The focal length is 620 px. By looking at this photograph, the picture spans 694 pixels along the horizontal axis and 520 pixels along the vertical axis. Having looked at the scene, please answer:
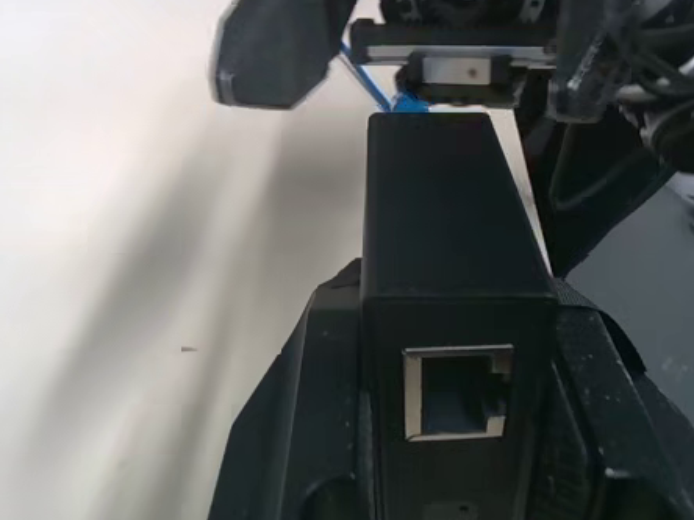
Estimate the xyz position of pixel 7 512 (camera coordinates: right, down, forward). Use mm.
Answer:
(-85, 64, 162)

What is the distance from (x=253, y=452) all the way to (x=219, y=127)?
27.9 cm

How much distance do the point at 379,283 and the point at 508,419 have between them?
22 mm

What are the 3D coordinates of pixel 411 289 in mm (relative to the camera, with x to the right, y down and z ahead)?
(7, 3, 67)

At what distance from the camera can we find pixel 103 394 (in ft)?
0.636

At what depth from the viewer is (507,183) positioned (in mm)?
89

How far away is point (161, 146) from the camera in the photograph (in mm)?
293

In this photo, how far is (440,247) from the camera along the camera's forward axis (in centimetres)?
7.2

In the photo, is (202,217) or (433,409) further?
(202,217)

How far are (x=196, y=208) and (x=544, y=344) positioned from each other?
0.731 feet

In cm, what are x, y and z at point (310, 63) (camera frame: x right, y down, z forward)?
(-0.8, -4.5, 14.1)

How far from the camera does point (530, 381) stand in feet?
0.227

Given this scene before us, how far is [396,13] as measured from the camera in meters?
0.173

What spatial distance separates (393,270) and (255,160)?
251mm

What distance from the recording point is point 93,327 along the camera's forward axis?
21.0 cm

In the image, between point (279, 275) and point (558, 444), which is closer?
point (558, 444)

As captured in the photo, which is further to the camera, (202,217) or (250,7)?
(202,217)

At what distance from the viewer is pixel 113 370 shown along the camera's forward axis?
0.201 meters

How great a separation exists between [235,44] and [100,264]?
142 mm

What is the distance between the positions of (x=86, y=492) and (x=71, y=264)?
0.285ft

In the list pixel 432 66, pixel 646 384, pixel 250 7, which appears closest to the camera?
pixel 646 384

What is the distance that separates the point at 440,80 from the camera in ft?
0.580

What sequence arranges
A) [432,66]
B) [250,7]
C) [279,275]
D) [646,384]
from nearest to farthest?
[646,384]
[250,7]
[432,66]
[279,275]
